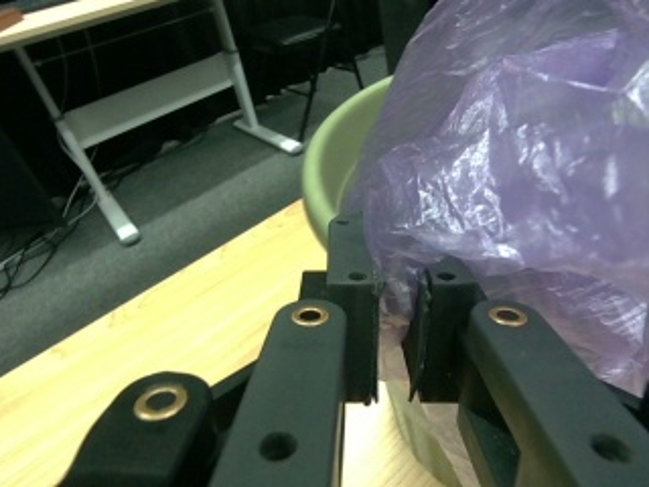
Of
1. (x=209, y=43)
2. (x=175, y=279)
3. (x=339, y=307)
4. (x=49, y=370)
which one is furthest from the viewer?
(x=209, y=43)

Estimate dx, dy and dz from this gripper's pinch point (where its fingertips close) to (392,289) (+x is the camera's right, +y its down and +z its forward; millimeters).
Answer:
(-1, 2, -20)

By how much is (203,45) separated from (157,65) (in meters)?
0.224

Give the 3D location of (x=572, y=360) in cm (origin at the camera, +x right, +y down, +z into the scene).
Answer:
(3.6, 1.7, 6.2)

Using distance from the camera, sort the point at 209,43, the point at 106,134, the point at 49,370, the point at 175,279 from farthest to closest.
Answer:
the point at 209,43, the point at 106,134, the point at 175,279, the point at 49,370

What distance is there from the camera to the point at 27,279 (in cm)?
157.6

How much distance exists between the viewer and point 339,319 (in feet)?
0.236

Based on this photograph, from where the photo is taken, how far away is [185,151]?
2.136m

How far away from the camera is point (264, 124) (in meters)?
2.195

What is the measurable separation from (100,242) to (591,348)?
181.1cm

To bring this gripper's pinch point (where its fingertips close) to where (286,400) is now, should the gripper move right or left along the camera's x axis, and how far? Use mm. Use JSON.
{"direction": "left", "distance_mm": 20}

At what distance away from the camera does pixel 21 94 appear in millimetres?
1567

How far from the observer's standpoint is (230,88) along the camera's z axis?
86.68 inches

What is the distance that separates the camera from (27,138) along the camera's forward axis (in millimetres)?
1654

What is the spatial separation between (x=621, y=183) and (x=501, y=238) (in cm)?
2.6

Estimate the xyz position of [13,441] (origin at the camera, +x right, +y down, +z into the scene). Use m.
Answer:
(-0.235, 0.150, 0.342)

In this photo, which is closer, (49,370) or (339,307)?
(339,307)

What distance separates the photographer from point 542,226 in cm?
8.6

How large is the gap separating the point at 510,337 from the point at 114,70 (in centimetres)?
208.3

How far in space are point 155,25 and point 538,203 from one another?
2.060 m

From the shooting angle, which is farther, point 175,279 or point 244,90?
point 244,90

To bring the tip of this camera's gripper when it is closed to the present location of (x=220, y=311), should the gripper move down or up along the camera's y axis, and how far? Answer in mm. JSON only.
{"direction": "down", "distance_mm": 55}

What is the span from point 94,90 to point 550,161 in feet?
6.761

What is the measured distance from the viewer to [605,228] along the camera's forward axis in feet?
0.273

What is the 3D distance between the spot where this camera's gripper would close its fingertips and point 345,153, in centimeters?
12.7

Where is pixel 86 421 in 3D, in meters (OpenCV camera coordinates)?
(-0.183, 0.136, 0.345)

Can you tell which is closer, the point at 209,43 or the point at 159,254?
the point at 159,254
